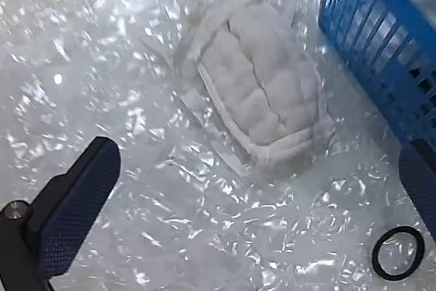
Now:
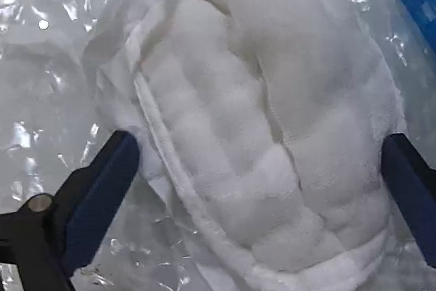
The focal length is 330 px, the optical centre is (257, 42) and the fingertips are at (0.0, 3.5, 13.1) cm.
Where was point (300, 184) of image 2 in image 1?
[269, 102]
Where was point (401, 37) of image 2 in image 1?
[322, 49]
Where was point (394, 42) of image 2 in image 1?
[318, 51]
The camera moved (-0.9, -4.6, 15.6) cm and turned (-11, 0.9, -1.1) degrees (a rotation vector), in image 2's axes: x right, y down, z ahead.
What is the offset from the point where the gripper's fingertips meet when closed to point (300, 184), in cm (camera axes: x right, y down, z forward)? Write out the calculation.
Same point in image 1: (269, 102)
Lens distortion: significant, but it mostly cancels in the depth
Without the rotation = (269, 102) rotated by (11, -0.9, 1.1) degrees = (263, 38)
Parallax in y = 38 − 184 = -146 px
Pixels from centre = 38 − 42 = -4 px
Depth = (focal length × move down − pixels from centre × move ahead) ÷ parallax = (330 × (-4.6) − (-4) × 15.6) ÷ (-146) = (-1518 − (-62.4)) ÷ (-146) = -1455.6 ÷ (-146) = 10.0 cm
Right of the camera ≈ 1.4 cm
Down from the camera ≈ 4.6 cm
Offset = (right, down, depth) − fingertips = (1.4, 4.6, 10.0) − (0.0, 3.5, 13.1) = (1.4, 1.1, -3.1) cm
If I closed now, would that point be between the fingertips? maybe
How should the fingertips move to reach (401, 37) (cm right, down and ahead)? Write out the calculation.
Same point in image 1: (322, 49)
Lens distortion: too large to triangulate
Depth by eye ≈ 13.7 cm
Right of the camera ≈ 6.4 cm
Down from the camera ≈ -0.2 cm
Offset = (right, down, depth) − fingertips = (6.4, -0.2, 13.7) − (0.0, 3.5, 13.1) = (6.4, -3.7, 0.6) cm
If I closed now, would that point be between the fingertips? no
